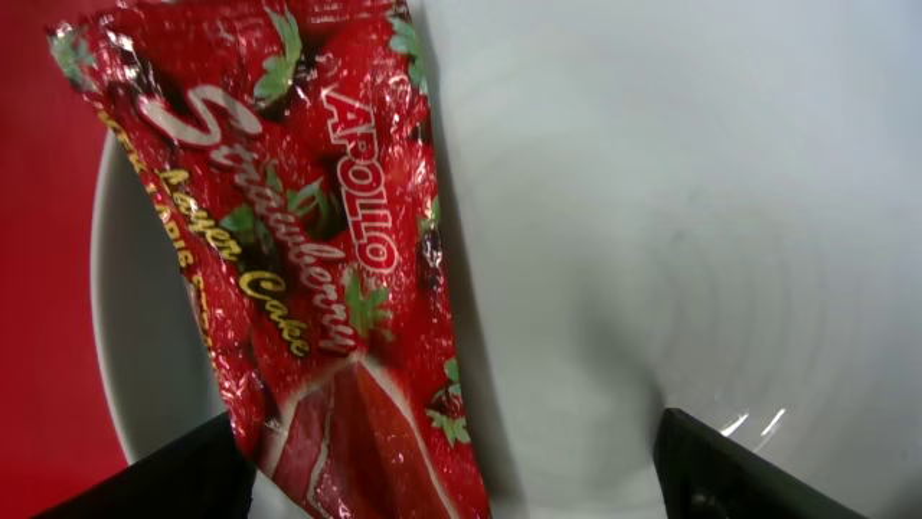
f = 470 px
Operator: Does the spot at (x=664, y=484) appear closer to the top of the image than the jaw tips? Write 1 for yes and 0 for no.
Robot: 0
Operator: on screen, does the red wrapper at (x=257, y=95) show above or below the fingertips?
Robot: above
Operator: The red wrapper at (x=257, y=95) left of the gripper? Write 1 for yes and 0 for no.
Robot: 1
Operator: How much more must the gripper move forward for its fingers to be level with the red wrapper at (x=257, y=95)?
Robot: 0.010 metres
